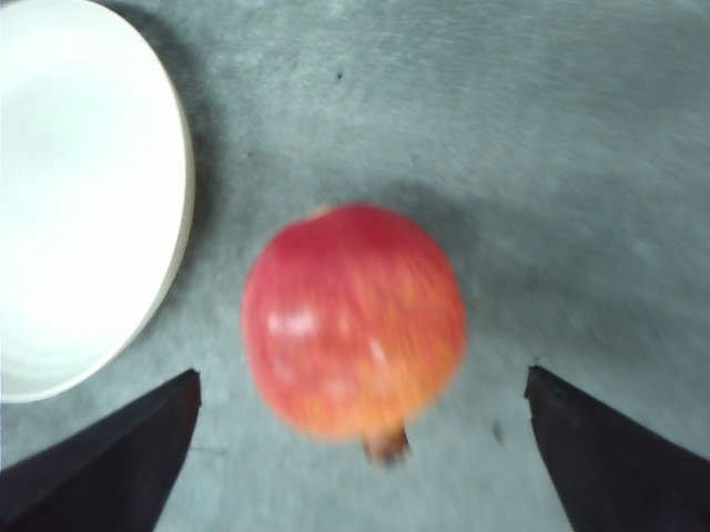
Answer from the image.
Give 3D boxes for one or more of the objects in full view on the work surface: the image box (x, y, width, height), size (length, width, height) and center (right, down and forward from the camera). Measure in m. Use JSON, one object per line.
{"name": "red pomegranate", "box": [241, 204, 225, 259], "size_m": [0.079, 0.067, 0.076], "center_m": [0.008, 0.020, 0.177]}

